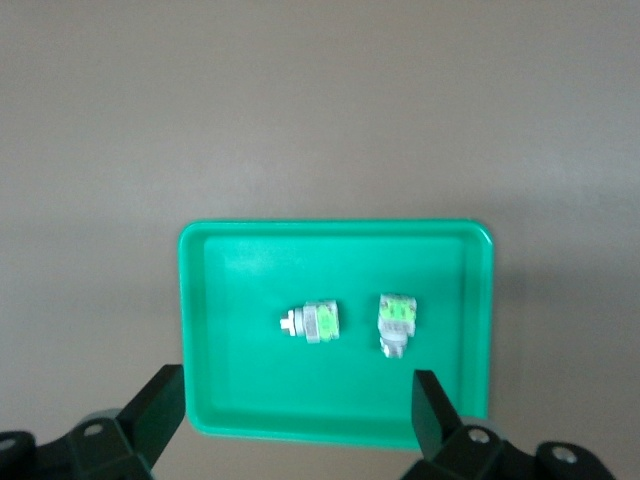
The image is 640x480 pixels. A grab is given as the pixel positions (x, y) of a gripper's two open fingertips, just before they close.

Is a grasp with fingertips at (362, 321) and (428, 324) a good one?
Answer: Yes

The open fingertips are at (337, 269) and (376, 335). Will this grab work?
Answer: No

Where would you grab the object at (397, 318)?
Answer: [[368, 319], [421, 323]]

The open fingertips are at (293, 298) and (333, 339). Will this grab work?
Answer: Yes

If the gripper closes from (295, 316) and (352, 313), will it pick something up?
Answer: No

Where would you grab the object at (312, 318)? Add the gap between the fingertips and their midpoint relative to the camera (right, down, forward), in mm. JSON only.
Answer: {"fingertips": [[308, 291], [313, 341]], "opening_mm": 58, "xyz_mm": [-14, 82, 440]}

